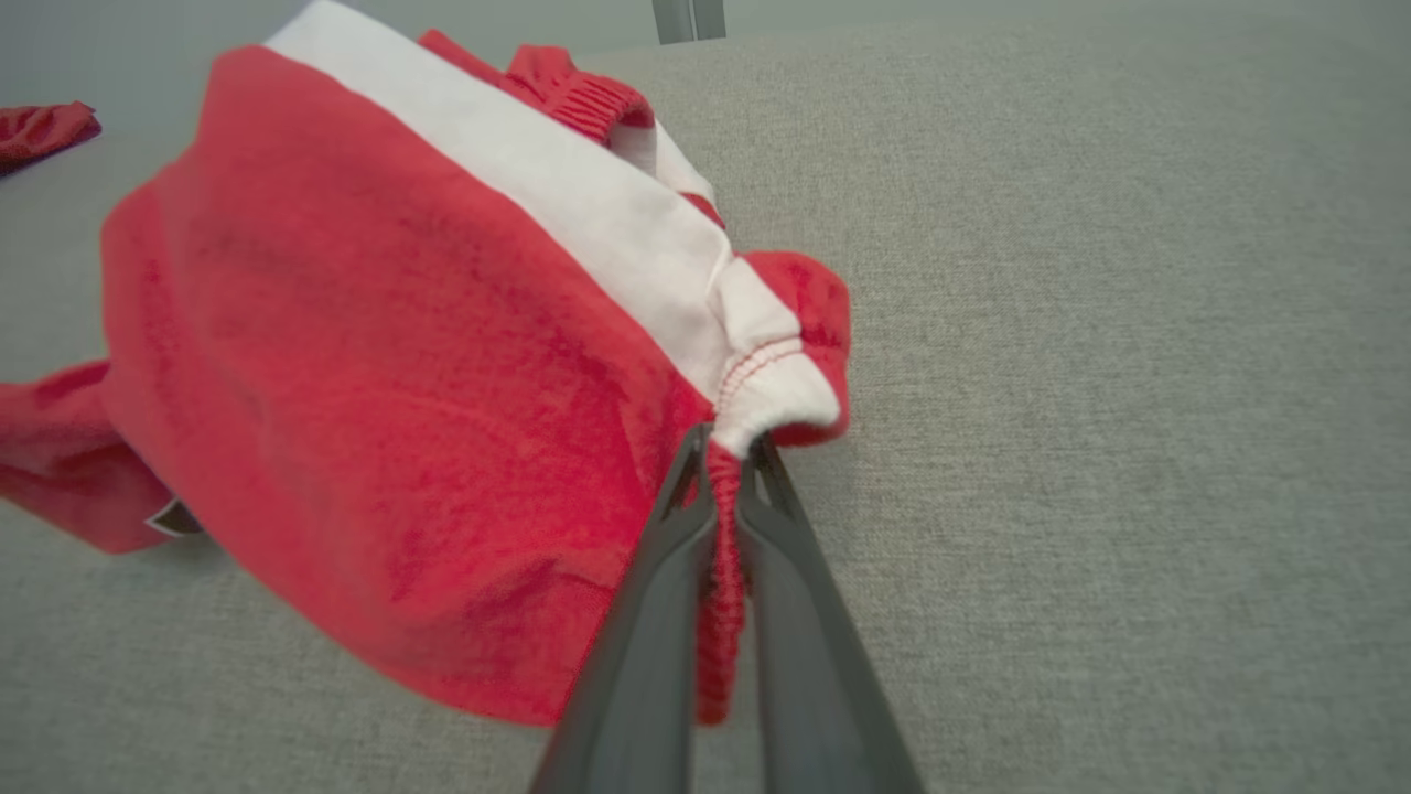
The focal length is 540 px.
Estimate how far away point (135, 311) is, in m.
0.110
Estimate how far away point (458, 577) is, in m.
0.090
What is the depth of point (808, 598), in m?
0.066
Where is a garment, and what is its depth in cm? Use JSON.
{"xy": [438, 307], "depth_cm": 10.5}
